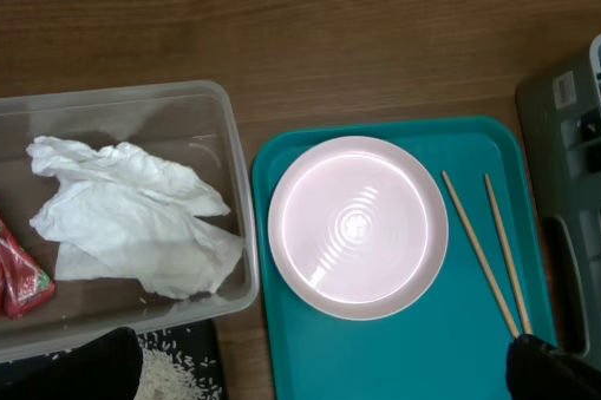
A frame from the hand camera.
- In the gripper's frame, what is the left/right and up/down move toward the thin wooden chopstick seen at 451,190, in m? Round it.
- Right: 0.14 m, down: 0.09 m
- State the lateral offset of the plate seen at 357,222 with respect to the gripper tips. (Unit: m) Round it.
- Right: 0.03 m
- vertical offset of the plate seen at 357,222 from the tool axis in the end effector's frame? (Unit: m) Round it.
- Down: 0.11 m
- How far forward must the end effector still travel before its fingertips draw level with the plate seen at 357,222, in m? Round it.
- 0.29 m
